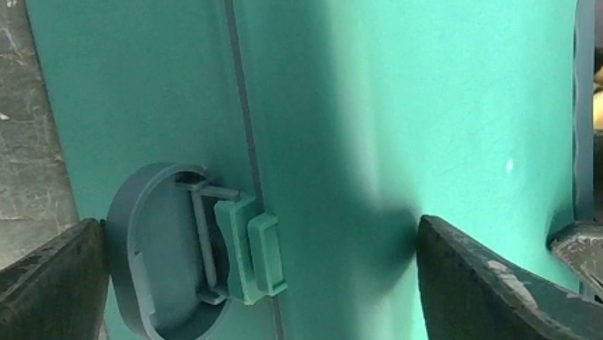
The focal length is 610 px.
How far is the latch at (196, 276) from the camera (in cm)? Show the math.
Actual span ~ 4.4 cm
Edge pixels: (184, 167), (204, 337)
Span in pixels = sqrt((204 - 184)**2 + (337 - 167)**2) = 171 px
Depth = focal length * actual span / span in pixels = 610 * 4.4 / 171 = 15.7 cm
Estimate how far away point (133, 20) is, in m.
0.169
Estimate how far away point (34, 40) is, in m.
0.232
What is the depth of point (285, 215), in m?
0.143
